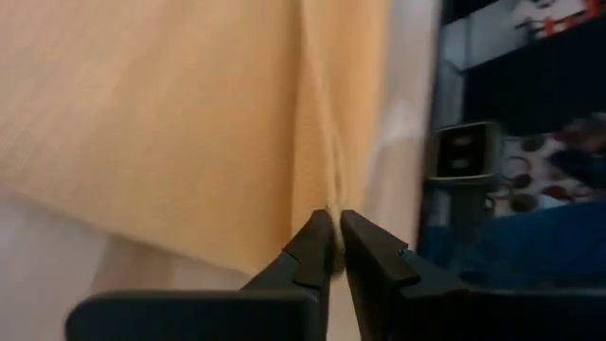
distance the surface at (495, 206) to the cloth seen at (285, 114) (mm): 159
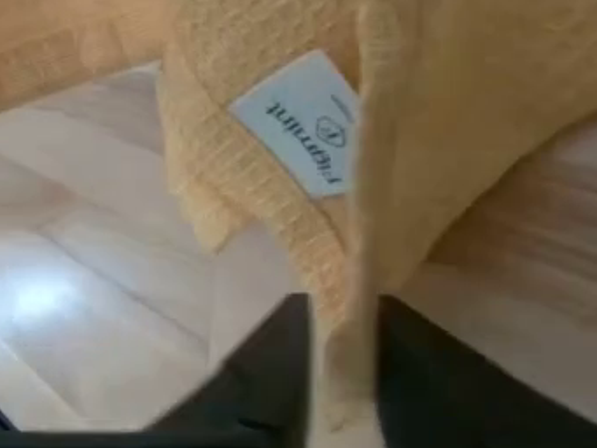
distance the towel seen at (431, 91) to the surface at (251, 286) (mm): 76
